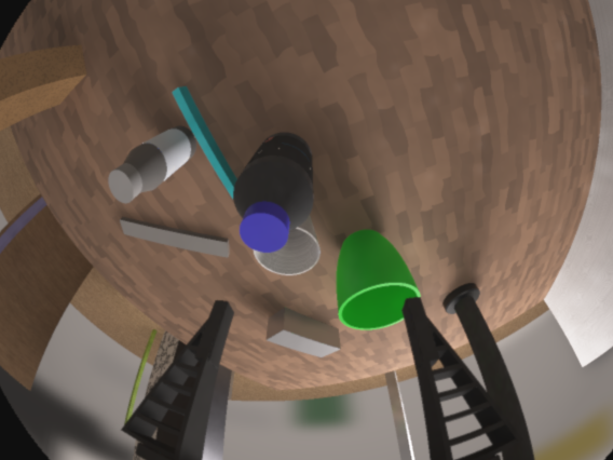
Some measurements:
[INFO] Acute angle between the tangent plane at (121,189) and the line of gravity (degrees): 90
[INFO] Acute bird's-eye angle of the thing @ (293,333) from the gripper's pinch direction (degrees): 46
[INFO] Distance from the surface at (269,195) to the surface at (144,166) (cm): 11.6
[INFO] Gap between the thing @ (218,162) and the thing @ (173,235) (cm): 5.5
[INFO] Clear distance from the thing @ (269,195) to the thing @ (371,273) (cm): 8.8
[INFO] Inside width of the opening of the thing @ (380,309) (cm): 8.7
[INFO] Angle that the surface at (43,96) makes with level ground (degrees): 90
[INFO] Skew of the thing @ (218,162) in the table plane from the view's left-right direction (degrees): 66
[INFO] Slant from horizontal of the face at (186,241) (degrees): 1
